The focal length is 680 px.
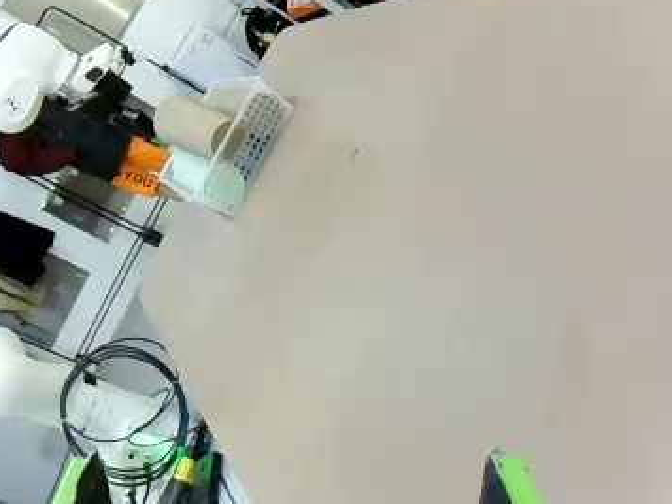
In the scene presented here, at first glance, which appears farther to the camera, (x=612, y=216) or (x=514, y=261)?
(x=514, y=261)

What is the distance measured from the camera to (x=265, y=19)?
381.3 cm

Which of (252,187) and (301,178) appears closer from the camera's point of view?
(301,178)

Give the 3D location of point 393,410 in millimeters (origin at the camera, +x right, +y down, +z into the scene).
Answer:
(45, 122, 519)

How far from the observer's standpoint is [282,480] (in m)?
0.596

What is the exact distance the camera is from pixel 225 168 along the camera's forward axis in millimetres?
993

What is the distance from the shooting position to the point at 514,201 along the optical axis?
51.7cm

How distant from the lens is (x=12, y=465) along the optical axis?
13.960 ft

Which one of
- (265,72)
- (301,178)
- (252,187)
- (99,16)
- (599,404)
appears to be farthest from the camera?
(99,16)

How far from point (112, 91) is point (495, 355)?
34.26 inches

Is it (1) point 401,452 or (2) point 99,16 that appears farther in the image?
(2) point 99,16

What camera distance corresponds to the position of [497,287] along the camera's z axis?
490 millimetres

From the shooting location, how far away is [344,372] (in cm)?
59.7

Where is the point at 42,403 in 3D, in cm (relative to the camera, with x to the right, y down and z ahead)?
(-47.4, 24.4, 102.4)

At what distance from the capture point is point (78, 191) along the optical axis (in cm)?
411.7

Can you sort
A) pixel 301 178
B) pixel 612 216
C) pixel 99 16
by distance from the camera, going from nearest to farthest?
1. pixel 612 216
2. pixel 301 178
3. pixel 99 16

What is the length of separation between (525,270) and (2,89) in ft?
2.927

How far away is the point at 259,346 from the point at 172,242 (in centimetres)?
52.3

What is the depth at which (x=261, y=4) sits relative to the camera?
12.430ft

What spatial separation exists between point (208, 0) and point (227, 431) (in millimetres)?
4076

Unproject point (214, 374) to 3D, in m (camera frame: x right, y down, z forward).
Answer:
(-0.147, 0.149, 0.815)

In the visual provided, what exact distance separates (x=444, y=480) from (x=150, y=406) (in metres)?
0.822

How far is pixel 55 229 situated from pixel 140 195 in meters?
0.593
